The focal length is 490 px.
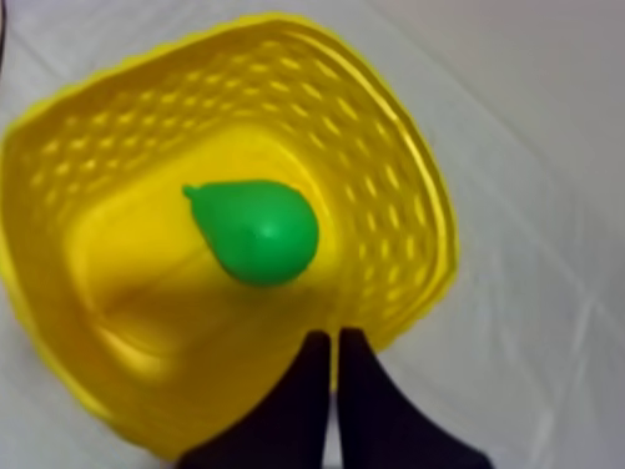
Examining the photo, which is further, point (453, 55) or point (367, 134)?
point (453, 55)

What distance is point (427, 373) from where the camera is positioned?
0.326 metres

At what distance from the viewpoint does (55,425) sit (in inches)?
9.48

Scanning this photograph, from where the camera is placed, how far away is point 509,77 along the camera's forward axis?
37.3cm

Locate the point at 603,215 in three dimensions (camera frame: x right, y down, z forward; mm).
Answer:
(283, -19, 414)

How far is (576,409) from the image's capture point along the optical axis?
14.32 inches

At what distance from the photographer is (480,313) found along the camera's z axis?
352 millimetres

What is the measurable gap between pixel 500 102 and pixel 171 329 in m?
0.324

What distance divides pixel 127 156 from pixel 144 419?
141mm

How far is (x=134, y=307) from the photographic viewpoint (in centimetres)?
27.0

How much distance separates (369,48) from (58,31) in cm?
24.4

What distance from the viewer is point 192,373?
270 millimetres

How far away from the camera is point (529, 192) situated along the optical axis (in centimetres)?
39.5

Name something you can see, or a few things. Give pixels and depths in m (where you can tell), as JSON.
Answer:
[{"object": "pear", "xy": [253, 231]}, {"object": "yellow basket", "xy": [31, 312], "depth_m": 0.165}]

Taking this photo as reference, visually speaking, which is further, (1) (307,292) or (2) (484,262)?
(2) (484,262)

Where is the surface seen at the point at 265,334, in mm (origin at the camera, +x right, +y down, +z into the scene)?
(-29, 61, 289)

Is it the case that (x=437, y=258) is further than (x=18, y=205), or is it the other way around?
(x=437, y=258)
